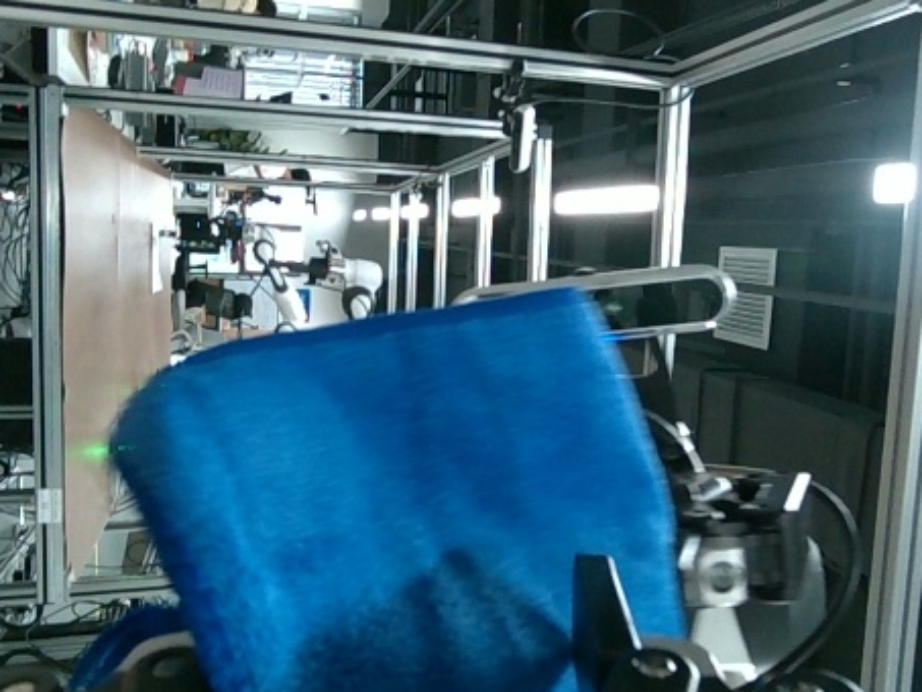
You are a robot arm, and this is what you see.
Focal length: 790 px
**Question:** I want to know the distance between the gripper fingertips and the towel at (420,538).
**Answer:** 3.1 cm

